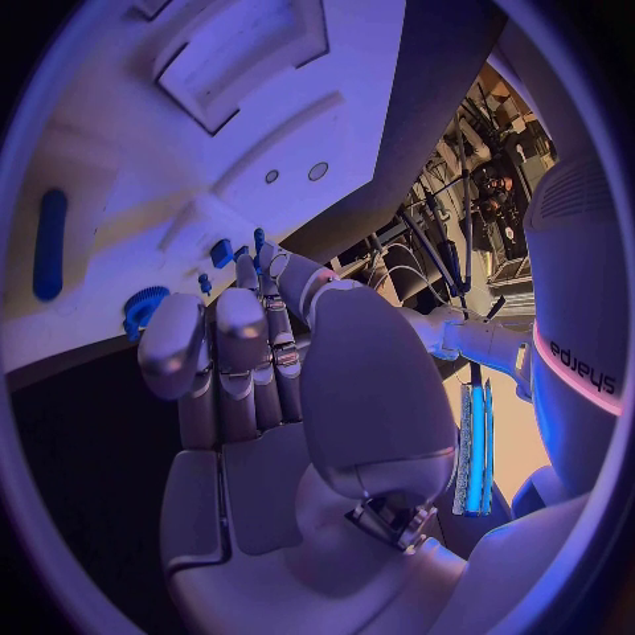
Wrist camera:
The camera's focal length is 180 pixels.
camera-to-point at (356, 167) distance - 7.5 inches
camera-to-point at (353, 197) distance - 10.9 inches
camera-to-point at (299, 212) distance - 8.6 inches
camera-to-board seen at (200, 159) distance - 3.3 inches
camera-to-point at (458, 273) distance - 22.4 inches
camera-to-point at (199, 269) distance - 7.2 inches
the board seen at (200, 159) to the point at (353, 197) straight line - 10.0 inches
